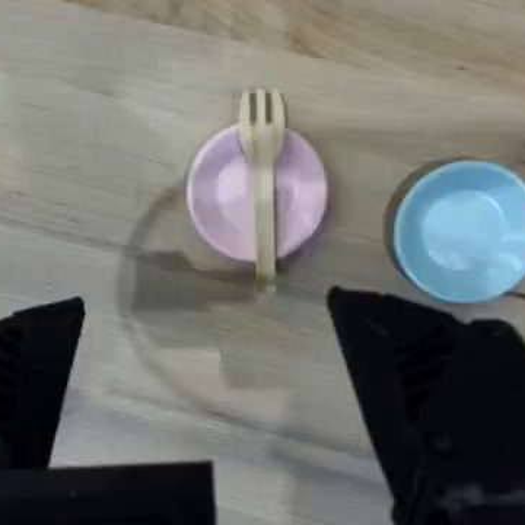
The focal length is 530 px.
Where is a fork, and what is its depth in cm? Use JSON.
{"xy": [261, 121], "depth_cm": 29.2}
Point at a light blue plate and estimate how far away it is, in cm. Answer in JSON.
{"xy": [468, 213], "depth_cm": 29.8}
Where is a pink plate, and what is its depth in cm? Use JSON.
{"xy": [219, 199], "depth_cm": 31.0}
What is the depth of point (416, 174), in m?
0.303
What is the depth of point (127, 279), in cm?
32.8
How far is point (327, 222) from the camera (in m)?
0.312
